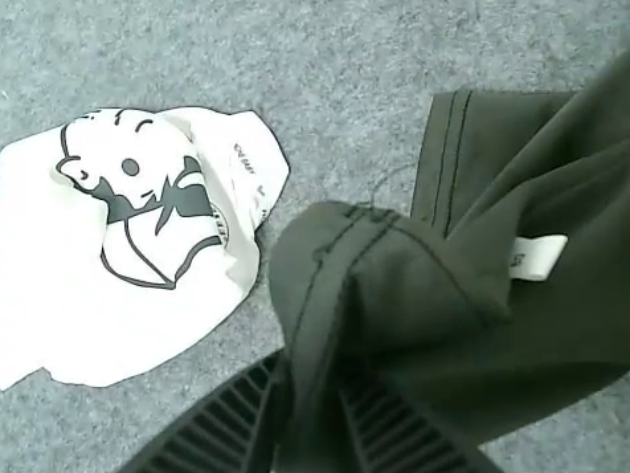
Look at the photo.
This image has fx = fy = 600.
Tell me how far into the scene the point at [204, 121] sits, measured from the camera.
13.2 in
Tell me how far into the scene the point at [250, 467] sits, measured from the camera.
3.8 in
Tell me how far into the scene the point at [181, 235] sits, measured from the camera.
11.7 in
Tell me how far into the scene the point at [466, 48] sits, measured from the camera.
11.5 in
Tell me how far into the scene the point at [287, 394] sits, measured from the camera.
4.8 in
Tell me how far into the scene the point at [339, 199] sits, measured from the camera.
11.8 in
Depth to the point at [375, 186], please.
11.6 in
